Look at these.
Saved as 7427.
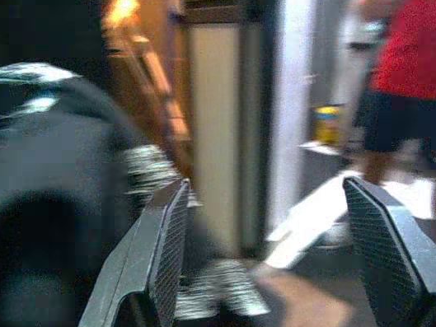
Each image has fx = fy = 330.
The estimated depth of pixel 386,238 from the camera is 8 centimeters.
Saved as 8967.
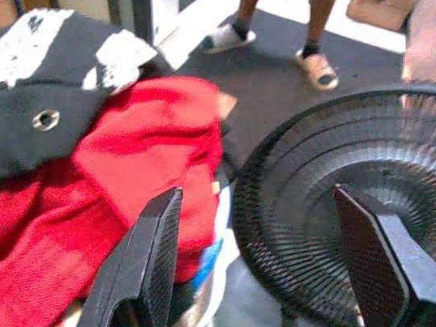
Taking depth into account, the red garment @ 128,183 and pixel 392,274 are 14 centimeters apart.
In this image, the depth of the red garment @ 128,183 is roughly 18 centimeters.
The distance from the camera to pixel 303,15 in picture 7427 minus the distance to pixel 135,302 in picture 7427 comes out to 97 centimeters.
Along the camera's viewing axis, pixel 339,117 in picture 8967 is 30 centimeters out.
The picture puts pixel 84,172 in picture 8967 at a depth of 18 centimeters.
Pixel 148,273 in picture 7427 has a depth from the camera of 7 centimeters.
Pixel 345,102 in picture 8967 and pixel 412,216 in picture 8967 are 15 centimeters apart.
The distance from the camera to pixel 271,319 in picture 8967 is 68 centimeters.
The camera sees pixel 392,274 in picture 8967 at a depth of 7 centimeters.
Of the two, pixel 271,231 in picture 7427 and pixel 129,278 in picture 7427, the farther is pixel 271,231 in picture 7427.
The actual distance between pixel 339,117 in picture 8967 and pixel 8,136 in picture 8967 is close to 26 centimeters.
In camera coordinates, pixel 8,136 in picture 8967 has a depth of 17 centimeters.
